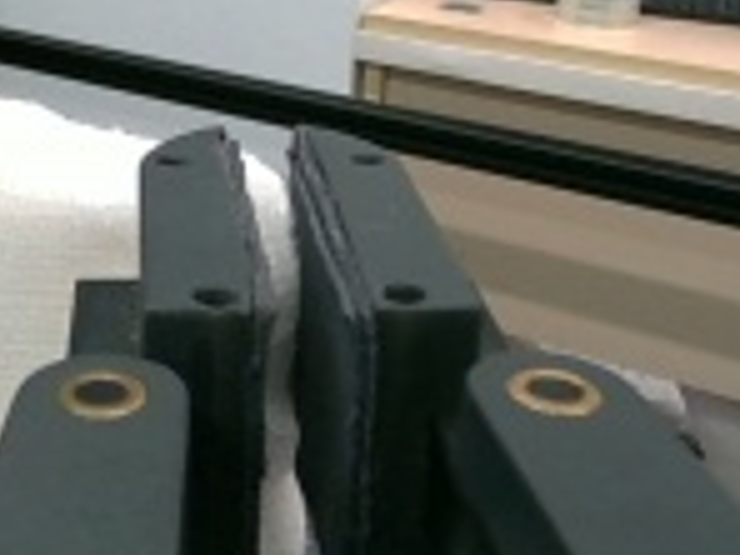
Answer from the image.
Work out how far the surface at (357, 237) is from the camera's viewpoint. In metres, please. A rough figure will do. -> 0.09 metres
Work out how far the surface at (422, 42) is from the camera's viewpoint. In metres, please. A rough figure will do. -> 1.40 metres
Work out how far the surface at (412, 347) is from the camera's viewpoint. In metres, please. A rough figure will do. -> 0.08 metres
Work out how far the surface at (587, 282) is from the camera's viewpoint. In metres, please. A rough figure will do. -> 1.51 metres
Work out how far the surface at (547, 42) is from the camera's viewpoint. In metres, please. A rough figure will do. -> 1.38 metres
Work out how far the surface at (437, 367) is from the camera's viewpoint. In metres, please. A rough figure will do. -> 0.08 metres
